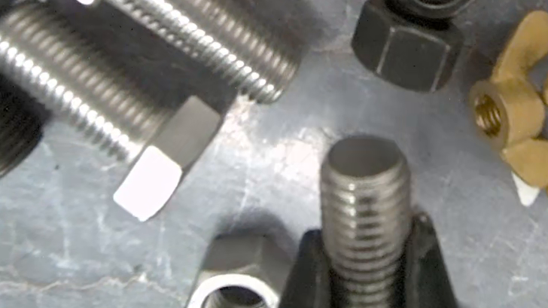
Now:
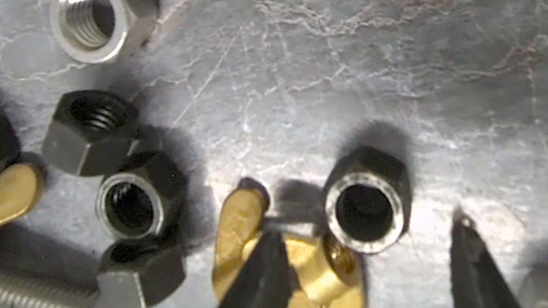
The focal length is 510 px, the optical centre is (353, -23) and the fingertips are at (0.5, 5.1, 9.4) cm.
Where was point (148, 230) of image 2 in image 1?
[444, 4]
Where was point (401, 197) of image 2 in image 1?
out of view
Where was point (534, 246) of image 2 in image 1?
out of view
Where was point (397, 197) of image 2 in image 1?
out of view
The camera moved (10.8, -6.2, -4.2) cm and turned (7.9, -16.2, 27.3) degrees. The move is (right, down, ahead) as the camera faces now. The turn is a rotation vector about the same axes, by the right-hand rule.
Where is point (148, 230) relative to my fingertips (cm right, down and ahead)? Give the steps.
Same point in image 1: (444, 4)
Lens distortion: small
Without the rotation = (444, 4) rotated by (-7.9, 16.2, -27.3) degrees = (622, -7)
Parallax in x = 622 - 148 = 474 px
Pixels from centre = 622 - 353 = 269 px
Depth = (focal length * move right - pixels from centre * move ahead) / parallax = (510 * 10.8 - 269 * (-4.2)) / 474 = (5508 - (-1129.8)) / 474 = 6637.8 / 474 = 14.0 cm
Right of the camera: about -5.6 cm
Down from the camera: about 6.5 cm
Offset = (right, down, depth) - fingertips = (-5.6, 6.5, 14.0) - (0.5, 5.1, 9.4) = (-6.1, 1.4, 4.6) cm
Between the fingers? no
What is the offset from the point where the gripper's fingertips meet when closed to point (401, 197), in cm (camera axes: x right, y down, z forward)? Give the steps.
Same point in image 1: out of view, so can't triangulate
Estimated depth: about 12.8 cm
Right of the camera: about 1.2 cm
Down from the camera: about 5.2 cm
Offset = (right, down, depth) - fingertips = (1.2, 5.2, 12.8) - (0.5, 5.1, 9.4) = (0.7, 0.1, 3.4) cm
Between the fingers? no
